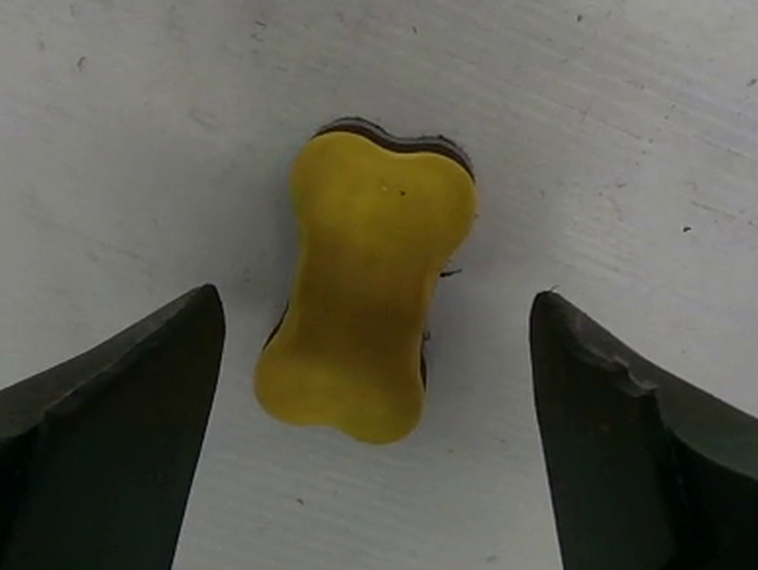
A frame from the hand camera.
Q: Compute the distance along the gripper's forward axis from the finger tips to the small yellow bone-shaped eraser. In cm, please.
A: 2.6 centimetres
